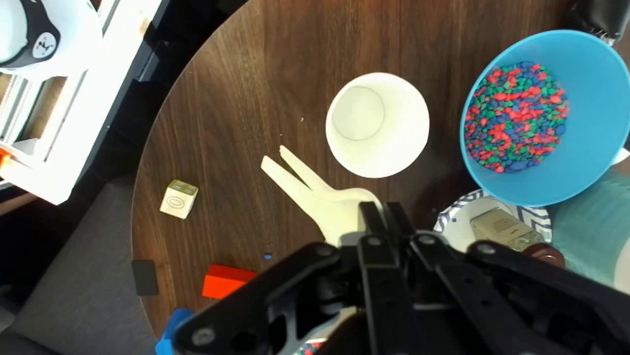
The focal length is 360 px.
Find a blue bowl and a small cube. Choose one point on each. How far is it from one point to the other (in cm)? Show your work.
Blue bowl: at (597, 113), depth ≈ 39.6 cm
Small cube: at (178, 200), depth ≈ 40.5 cm
Offset across the image ≈ 47.2 cm
Depth offset = 40.5 - 39.6 = 0.9 cm
Straight-line distance = sqrt(offset across the image^2 + depth offset^2) = sqrt(47.2^2 + 0.9^2) = 47.2 cm
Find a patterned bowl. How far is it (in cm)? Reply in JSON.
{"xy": [457, 230], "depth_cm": 45.8}
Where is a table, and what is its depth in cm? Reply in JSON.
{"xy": [222, 138], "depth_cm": 41.7}
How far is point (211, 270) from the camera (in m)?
0.453
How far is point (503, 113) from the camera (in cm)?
41.8
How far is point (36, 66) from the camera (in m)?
0.502
